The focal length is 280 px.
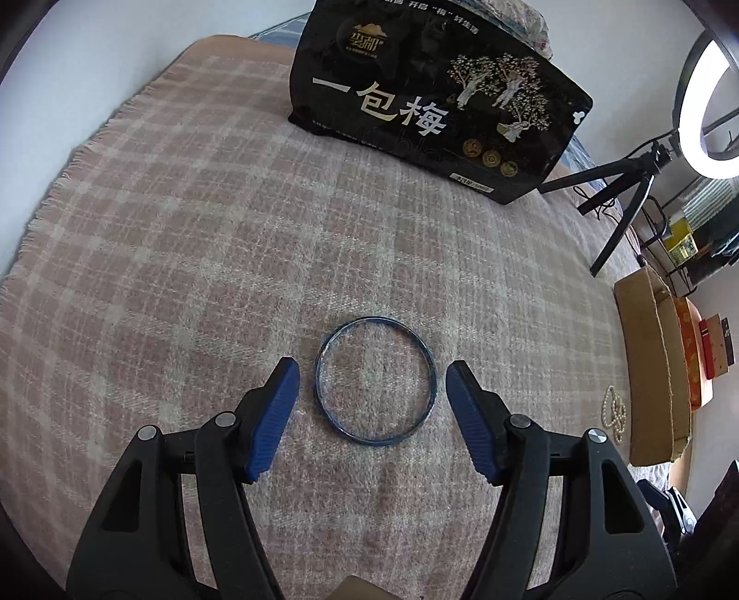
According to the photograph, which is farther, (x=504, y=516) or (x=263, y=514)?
(x=263, y=514)

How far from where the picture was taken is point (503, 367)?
17.5 centimetres

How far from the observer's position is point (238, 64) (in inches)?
9.08

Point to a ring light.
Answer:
[706, 102]

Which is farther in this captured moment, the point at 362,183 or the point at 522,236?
the point at 522,236

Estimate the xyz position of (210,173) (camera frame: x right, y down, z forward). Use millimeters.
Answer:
(-109, -80, 161)

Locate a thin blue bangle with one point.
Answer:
(430, 370)

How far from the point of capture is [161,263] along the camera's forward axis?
0.13 metres

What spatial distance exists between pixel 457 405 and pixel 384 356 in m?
0.06

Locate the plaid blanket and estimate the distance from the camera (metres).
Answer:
[185, 231], 0.140 metres

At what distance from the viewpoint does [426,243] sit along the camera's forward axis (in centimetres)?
19.6

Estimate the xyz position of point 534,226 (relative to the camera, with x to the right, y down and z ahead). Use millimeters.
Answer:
(175, -68, 263)

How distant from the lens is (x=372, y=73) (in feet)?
0.54

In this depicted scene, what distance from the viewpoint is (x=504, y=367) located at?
17.5 centimetres

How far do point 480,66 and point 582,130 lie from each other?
177.4 cm

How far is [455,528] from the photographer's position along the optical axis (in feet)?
0.39

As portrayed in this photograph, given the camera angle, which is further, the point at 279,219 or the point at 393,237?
the point at 393,237

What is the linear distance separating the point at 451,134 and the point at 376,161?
0.221ft

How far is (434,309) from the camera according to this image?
0.17 m

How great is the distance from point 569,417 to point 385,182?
0.808 feet
